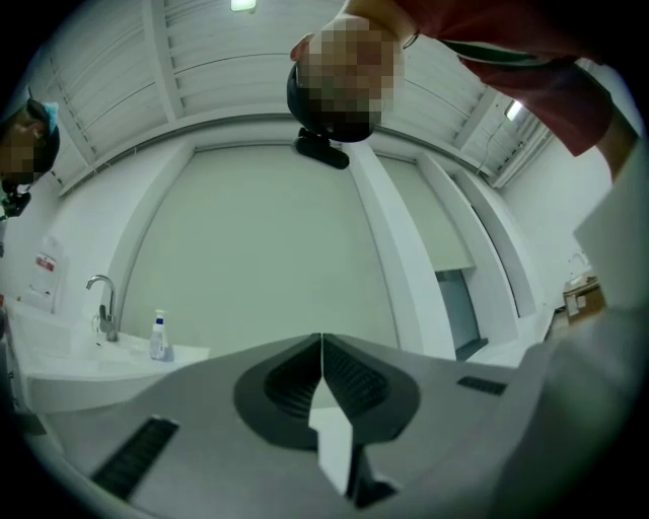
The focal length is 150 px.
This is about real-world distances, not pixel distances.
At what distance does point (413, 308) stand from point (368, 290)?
255 millimetres

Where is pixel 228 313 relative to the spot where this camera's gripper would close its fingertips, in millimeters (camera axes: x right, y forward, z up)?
(-464, 520, -200)

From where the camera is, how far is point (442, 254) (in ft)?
3.415

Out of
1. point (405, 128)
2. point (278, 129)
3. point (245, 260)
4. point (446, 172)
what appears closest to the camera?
point (245, 260)

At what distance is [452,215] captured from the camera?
1.304 metres

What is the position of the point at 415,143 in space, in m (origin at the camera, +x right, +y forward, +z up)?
(1.196, 1.569, 1.560)

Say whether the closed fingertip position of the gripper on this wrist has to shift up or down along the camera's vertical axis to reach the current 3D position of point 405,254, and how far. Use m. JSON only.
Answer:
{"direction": "up", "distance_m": 0.081}

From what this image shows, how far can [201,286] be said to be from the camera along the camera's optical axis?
650 millimetres

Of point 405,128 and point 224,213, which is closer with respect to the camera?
point 224,213

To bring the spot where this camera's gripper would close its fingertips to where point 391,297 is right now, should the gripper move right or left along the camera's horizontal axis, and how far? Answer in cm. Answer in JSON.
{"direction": "right", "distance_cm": 36.5}

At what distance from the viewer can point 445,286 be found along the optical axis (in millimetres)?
1284

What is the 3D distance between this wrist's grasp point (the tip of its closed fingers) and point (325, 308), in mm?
656

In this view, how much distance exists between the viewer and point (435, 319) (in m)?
0.622

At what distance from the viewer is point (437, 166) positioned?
1.388 meters

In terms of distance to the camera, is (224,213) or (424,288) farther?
(224,213)

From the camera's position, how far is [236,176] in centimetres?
101.8

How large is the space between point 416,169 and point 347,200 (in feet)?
4.339

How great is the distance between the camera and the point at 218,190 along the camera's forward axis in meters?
0.933

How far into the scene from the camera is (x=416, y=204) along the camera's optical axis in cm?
125.0

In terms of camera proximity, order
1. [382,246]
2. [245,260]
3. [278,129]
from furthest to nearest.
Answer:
[278,129]
[382,246]
[245,260]

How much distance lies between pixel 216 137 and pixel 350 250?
67.97 inches

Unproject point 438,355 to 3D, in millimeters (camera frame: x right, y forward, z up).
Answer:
(526, 547, -443)

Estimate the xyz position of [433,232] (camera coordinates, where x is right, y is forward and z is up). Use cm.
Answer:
(91.4, 112.9, 23.4)

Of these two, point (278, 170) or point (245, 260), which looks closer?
point (245, 260)

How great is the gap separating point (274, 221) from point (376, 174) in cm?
83.2

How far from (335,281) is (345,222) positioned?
41.8cm

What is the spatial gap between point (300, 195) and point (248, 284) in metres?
0.699
